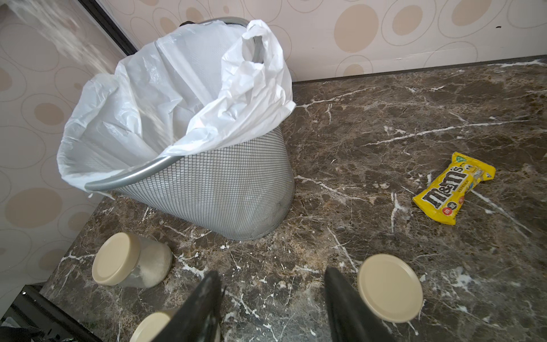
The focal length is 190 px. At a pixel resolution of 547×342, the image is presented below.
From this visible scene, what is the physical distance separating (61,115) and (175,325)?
817 mm

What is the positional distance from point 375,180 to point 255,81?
318 mm

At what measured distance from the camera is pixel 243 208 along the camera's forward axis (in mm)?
292

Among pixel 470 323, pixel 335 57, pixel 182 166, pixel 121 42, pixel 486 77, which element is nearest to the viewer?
pixel 182 166

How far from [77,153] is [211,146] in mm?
184

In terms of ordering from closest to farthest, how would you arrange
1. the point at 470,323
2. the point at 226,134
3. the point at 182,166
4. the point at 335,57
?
the point at 226,134, the point at 182,166, the point at 470,323, the point at 335,57

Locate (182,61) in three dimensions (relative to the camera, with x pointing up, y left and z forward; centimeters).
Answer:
(17.0, 15.1, 32.1)

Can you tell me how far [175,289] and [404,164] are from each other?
51.6 cm

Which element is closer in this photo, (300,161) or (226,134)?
(226,134)

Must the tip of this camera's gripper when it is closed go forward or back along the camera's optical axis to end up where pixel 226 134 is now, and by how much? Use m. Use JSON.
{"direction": "forward", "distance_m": 0.060}

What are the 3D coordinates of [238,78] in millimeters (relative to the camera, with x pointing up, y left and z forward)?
(70, 28, 156)

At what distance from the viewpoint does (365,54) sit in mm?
527

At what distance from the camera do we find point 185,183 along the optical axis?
0.639 feet

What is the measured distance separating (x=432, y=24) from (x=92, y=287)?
98.4cm

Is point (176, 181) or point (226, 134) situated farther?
point (176, 181)

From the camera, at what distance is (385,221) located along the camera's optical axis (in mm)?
335

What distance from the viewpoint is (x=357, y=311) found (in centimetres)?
6.6

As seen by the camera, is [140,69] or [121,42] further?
[121,42]

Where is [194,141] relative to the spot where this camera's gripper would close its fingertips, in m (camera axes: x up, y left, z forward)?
(0.071, 0.062, 0.056)

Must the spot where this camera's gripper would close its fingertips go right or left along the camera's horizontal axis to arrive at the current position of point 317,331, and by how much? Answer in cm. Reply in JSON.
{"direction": "right", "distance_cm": 6.8}

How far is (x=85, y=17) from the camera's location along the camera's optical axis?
0.610 metres

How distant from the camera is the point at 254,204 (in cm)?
29.9

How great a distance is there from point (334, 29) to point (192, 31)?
0.384 m

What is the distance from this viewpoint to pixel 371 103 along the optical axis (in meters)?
0.475

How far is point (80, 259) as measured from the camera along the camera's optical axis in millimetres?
518

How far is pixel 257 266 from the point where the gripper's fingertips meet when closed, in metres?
0.296

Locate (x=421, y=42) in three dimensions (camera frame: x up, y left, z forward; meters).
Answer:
(0.291, -0.365, 0.468)
